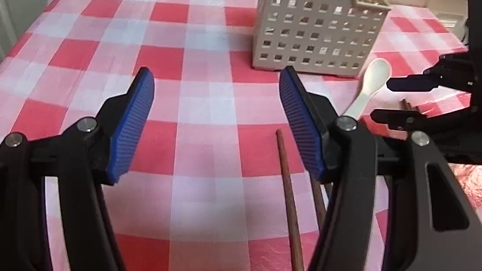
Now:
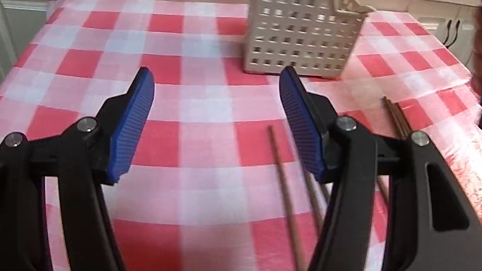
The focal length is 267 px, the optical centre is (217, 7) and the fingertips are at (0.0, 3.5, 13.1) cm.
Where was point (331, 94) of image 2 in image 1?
[345, 94]
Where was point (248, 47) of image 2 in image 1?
[258, 41]
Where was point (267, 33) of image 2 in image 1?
[279, 26]
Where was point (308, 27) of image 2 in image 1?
[324, 20]
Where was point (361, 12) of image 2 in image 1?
[383, 5]
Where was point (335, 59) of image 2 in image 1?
[353, 56]
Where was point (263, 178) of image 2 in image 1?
[267, 190]
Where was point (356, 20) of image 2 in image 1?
[378, 14]
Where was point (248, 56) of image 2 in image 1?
[256, 50]
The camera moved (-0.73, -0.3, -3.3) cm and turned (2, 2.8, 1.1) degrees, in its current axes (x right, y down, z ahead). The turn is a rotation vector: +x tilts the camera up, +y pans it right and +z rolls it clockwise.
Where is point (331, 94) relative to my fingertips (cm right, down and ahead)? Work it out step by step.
Same point in image 1: (345, 94)
Lens distortion: too large to triangulate
Depth ≈ 31.4 cm
Right of the camera ≈ 15.0 cm
Down from the camera ≈ 11.4 cm
From the fingertips = (right, down, depth) − fingertips = (15.0, 11.4, 31.4) − (0.0, 3.5, 13.1) = (15.0, 7.9, 18.3) cm
Between the fingers? no
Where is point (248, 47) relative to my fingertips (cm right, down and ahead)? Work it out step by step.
Same point in image 1: (258, 41)
Lens distortion: small
Corrected for the turn = (258, 41) rotated by (-2, -2.8, -1.1) degrees = (246, 50)
Disparity in y = 50 − 47 = 3 px, too small to triangulate
Depth ≈ 32.3 cm
Right of the camera ≈ 3.9 cm
Down from the camera ≈ 5.0 cm
From the fingertips = (right, down, depth) − fingertips = (3.9, 5.0, 32.3) − (0.0, 3.5, 13.1) = (3.9, 1.5, 19.2) cm
Between the fingers? no
